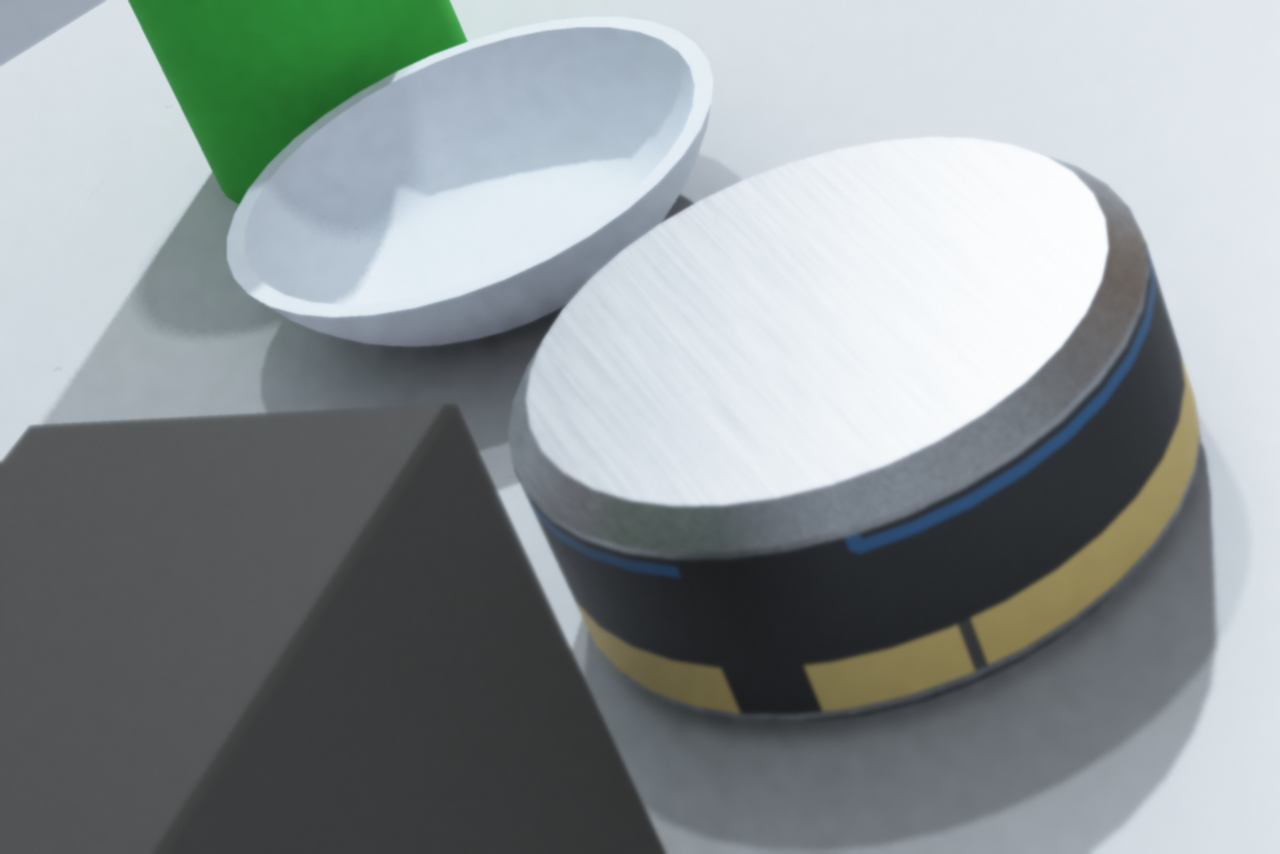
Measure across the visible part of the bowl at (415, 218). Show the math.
Physical size: about 7.8 cm
Endpoints: (249, 294), (712, 83)
Size in pixels = sqrt((712 - 249)^2 + (294 - 83)^2) = 509 px
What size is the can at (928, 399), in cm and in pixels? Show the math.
Physical size: about 8.3 cm
Endpoints: (560, 569), (1161, 292)
Size in pixels = sqrt((1161 - 560)^2 + (569 - 292)^2) = 662 px
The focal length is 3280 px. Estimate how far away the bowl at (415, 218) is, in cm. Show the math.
Distance from the camera = focal length * physical size / size in pixels = 3280 * 7.8 / 509 = 50.3 cm
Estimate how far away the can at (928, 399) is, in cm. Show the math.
Distance from the camera = focal length * physical size / size in pixels = 3280 * 8.3 / 662 = 41.1 cm
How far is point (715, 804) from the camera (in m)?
0.400
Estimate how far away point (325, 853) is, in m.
0.318
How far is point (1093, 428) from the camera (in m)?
0.390
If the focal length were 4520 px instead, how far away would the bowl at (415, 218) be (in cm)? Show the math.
Distance from the camera = focal length * physical size / size in pixels = 4520 * 7.8 / 509 = 69.3 cm
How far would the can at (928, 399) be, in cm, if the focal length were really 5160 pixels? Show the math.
Distance from the camera = focal length * physical size / size in pixels = 5160 * 8.3 / 662 = 64.7 cm
